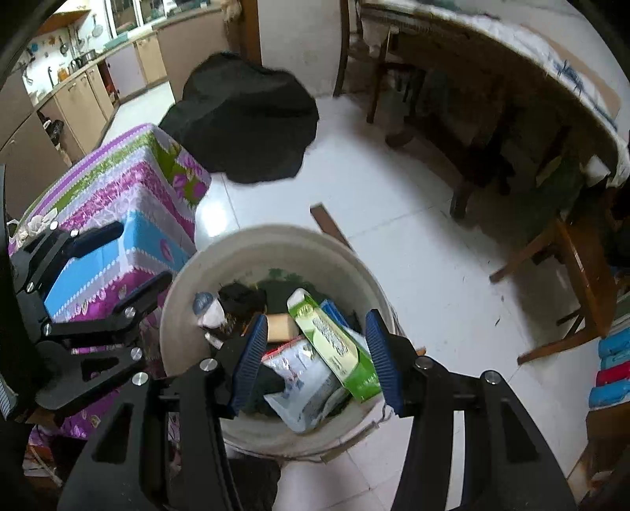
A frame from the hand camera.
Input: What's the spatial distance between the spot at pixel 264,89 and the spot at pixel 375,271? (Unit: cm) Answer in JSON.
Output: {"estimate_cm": 91.9}
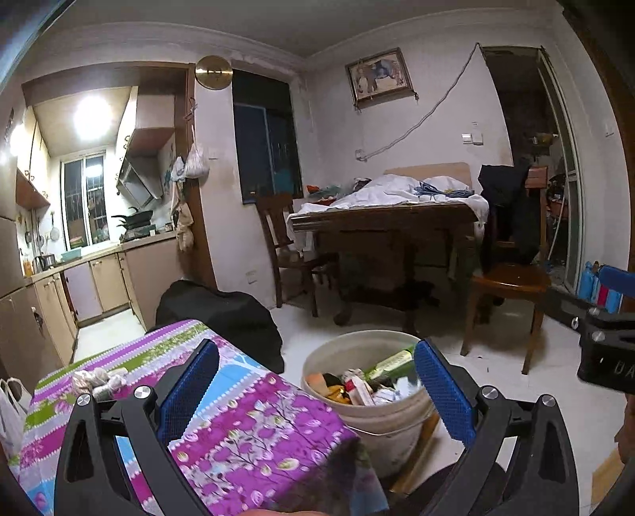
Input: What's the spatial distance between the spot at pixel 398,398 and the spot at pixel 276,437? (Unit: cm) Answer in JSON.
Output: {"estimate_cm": 21.8}
